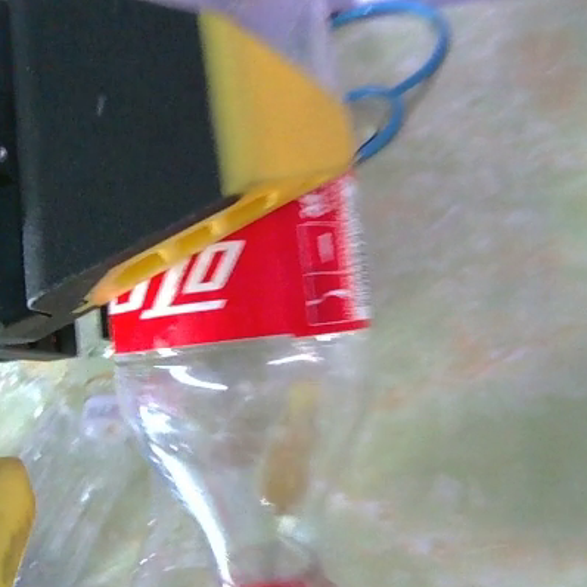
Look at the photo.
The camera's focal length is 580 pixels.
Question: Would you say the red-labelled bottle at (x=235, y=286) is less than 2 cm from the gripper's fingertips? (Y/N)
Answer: N

